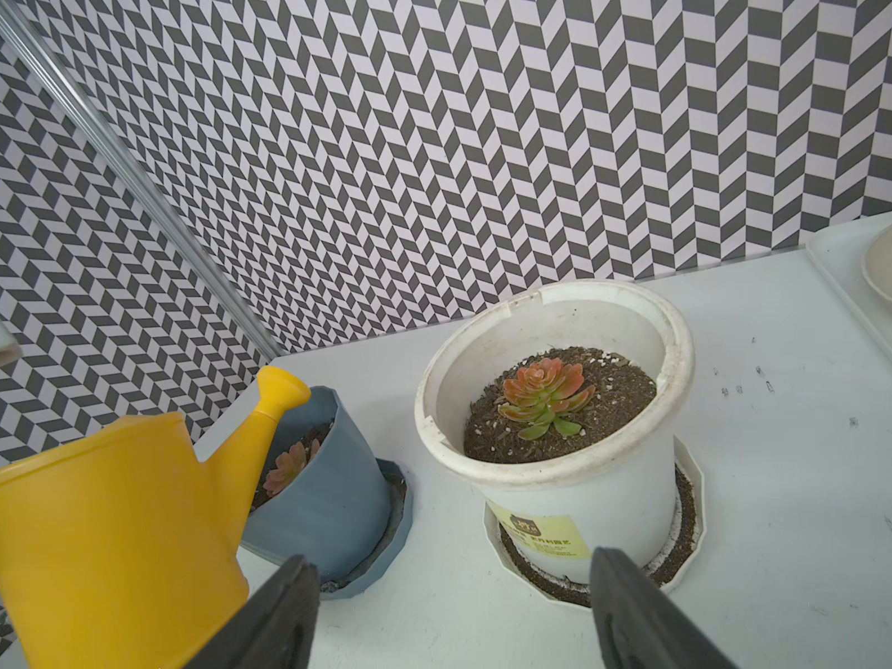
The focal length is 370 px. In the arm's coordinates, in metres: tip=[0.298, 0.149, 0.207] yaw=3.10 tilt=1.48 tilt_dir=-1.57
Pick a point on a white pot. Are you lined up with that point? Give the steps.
White pot: at (551, 471)
Where the gripper would land if lowered vertically: below the picture
Offset right in the picture ≈ 0.033 m
Offset up in the picture ≈ 0.066 m
Picture right, in the arm's axes = (cos(yaw), sin(yaw)) = (cos(3.10), sin(3.10)) = (-0.999, 0.042)
Picture up, in the arm's axes = (-sin(yaw), cos(yaw)) = (-0.042, -0.999)
Move = offset right * picture right + offset up * picture up = 0.033 * (-0.999, 0.042) + 0.066 * (-0.042, -0.999) = (-0.036, -0.065) m
New position = tip + move = (0.298, 0.149) + (-0.036, -0.065) = (0.262, 0.084) m
Length of the move = sqrt((-0.036)^2 + (-0.065)^2) = 0.074 m
Lined up (within 0.02 m)? 0.074 >= 0.02, so no
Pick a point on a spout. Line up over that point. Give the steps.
Spout: at (272, 400)
Where the gripper would land if lowered vertically: below the picture
Offset right in the picture ≈ -0.151 m
Offset up in the picture ≈ 0.172 m
Picture right, in the arm's axes = (cos(yaw), sin(yaw)) = (cos(3.10), sin(3.10)) = (-0.999, 0.042)
Picture up, in the arm's axes = (-sin(yaw), cos(yaw)) = (-0.042, -0.999)
Move = offset right * picture right + offset up * picture up = -0.151 * (-0.999, 0.042) + 0.172 * (-0.042, -0.999) = (0.144, -0.178) m
New position = tip + move = (0.298, 0.149) + (0.144, -0.178) = (0.442, -0.029) m
Length of the move = sqrt(0.144^2 + (-0.178)^2) = 0.229 m
Already lined up (within 0.02 m)? 0.229 >= 0.02, so no
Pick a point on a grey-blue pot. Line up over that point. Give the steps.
Grey-blue pot: at (331, 509)
Where the gripper would land if lowered vertically: below the picture
Offset right in the picture ≈ -0.141 m
Offset up in the picture ≈ 0.135 m
Picture right, in the arm's axes = (cos(yaw), sin(yaw)) = (cos(3.10), sin(3.10)) = (-0.999, 0.042)
Picture up, in the arm's axes = (-sin(yaw), cos(yaw)) = (-0.042, -0.999)
Move = offset right * picture right + offset up * picture up = -0.141 * (-0.999, 0.042) + 0.135 * (-0.042, -0.999) = (0.135, -0.141) m
New position = tip + move = (0.298, 0.149) + (0.135, -0.141) = (0.433, 0.008) m
Length of the move = sqrt(0.135^2 + (-0.141)^2) = 0.195 m
Already lined up (within 0.02 m)? 0.195 >= 0.02, so no
